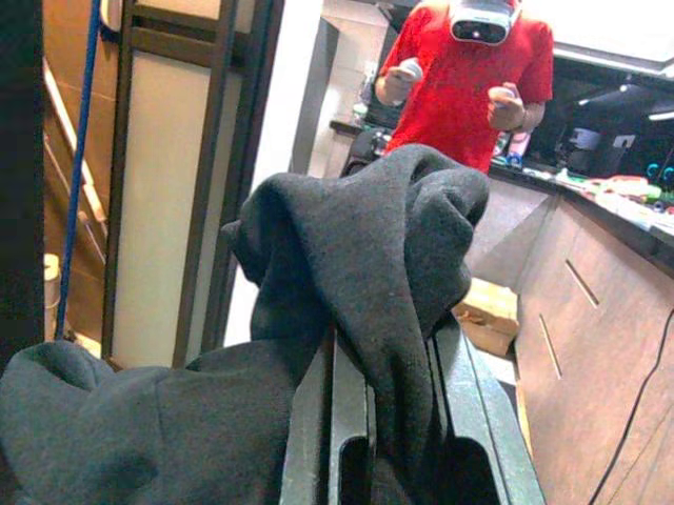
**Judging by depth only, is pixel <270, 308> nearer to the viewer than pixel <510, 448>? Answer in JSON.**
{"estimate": false}

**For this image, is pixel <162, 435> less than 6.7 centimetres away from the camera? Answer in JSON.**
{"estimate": false}

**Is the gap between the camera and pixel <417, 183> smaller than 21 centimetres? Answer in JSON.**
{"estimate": true}

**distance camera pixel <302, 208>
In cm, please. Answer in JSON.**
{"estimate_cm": 9.1}

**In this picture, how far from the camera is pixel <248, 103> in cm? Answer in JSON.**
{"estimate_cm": 91.2}

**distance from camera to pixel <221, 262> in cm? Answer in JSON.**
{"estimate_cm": 102.3}

